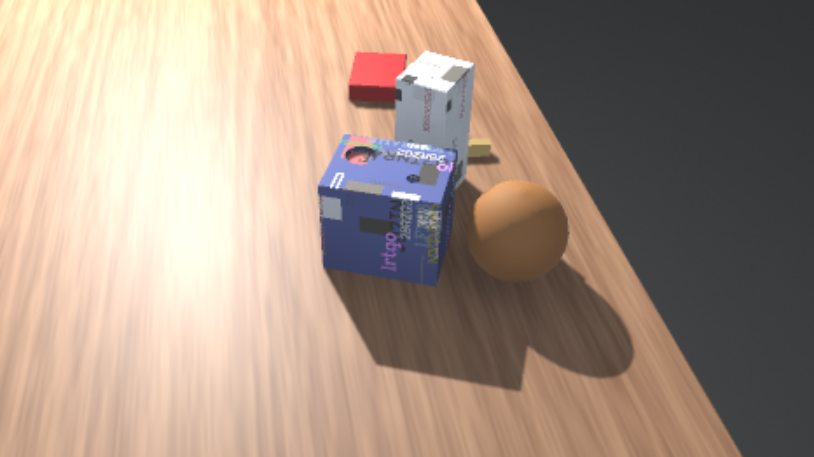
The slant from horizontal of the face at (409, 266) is 90 degrees.
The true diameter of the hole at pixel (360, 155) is 2.1 cm.
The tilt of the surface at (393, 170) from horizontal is 0 degrees.
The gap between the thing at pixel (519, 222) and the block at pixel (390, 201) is 1.3 cm.
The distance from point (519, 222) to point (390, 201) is 8.1 cm.
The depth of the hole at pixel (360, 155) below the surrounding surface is 0.4 cm.
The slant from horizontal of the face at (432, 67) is 0 degrees.
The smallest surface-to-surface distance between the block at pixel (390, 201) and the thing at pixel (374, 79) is 15.6 cm.
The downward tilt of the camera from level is 40 degrees.
